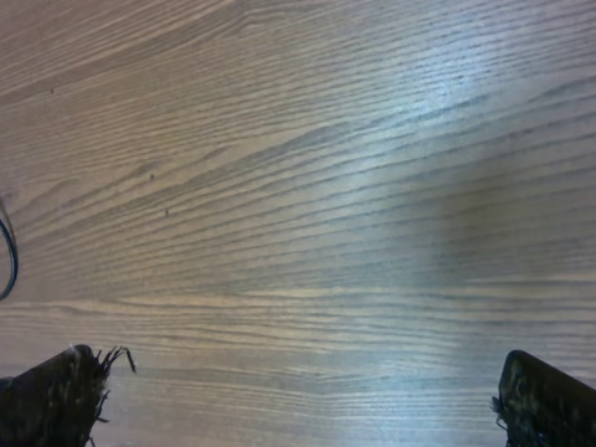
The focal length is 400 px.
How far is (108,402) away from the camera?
429 mm

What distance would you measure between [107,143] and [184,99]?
9.1 cm

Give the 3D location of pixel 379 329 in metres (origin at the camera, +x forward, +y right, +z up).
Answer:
(0.302, 0.061, -0.080)

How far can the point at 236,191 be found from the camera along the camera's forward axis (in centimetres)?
32.2

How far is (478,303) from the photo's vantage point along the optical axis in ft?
0.894

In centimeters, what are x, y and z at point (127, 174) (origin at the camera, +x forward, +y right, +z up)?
(35.8, -15.1, 4.3)

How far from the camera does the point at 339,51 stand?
272mm

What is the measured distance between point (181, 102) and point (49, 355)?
0.328 meters

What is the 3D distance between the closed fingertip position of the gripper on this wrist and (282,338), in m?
0.247

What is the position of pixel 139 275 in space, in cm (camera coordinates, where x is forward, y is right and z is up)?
(37.6, -14.7, -4.8)

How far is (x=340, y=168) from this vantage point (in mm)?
288

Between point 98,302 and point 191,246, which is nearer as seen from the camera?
point 191,246

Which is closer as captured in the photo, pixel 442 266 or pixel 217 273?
pixel 442 266

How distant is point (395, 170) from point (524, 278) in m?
0.110

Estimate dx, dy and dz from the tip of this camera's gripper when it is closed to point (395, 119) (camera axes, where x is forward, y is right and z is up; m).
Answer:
(0.173, 0.063, 0.104)

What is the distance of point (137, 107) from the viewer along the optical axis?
34.0 centimetres

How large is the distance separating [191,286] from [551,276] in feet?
0.909

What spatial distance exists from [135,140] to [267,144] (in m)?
0.125

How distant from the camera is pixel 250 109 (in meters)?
0.304

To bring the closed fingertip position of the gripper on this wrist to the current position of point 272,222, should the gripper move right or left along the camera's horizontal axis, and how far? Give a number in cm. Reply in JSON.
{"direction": "left", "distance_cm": 2.2}

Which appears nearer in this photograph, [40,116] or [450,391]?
[450,391]

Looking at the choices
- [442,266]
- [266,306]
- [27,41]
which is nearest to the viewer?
[442,266]

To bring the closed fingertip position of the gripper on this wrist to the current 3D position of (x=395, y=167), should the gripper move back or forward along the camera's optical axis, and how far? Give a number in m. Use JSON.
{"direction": "forward", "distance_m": 0.179}

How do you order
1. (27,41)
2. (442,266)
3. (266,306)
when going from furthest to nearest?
(27,41) > (266,306) > (442,266)

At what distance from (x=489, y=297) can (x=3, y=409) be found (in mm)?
270

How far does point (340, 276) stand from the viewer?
0.305m

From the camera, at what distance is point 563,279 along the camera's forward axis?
251 millimetres
